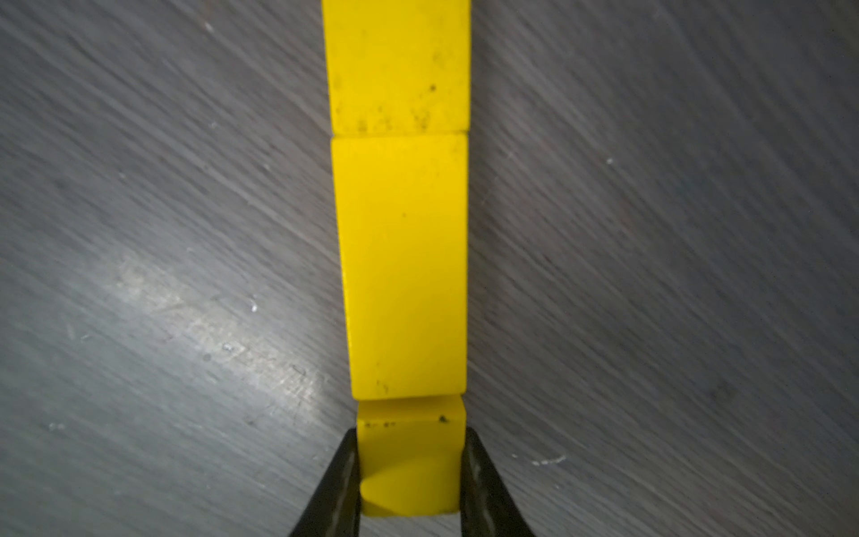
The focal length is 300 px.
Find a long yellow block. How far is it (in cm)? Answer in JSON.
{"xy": [399, 64], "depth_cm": 6.2}
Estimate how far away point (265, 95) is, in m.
0.076
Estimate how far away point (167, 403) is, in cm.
9.2
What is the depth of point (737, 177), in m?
0.085
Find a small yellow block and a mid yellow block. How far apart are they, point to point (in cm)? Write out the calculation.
Small yellow block: pixel (408, 446), depth ≈ 8.0 cm
Mid yellow block: pixel (405, 264), depth ≈ 7.1 cm
Offset across the image ≈ 4.5 cm
Depth offset = 8.0 - 7.1 = 0.9 cm
Distance = √(offset across the image² + depth offset²) = √(4.5² + 0.9²) = 4.6 cm
